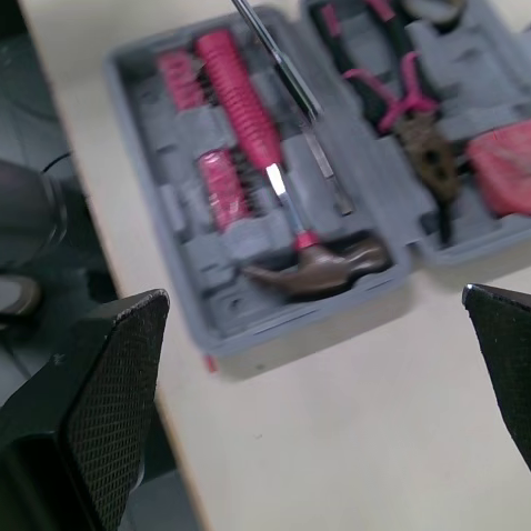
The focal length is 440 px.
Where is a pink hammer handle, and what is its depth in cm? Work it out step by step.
Position in the image: (259, 139)
Opposite edges: (225, 107), (256, 93)
Span in pixels = sqrt((256 - 225)**2 + (107 - 93)**2) = 34 px
Actual span ~ 2.1 cm
Depth = focal length * actual span / span in pixels = 440 * 2.1 / 34 = 27.2 cm
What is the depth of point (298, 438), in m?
0.215
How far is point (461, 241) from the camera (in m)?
0.235
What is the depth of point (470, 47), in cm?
28.1
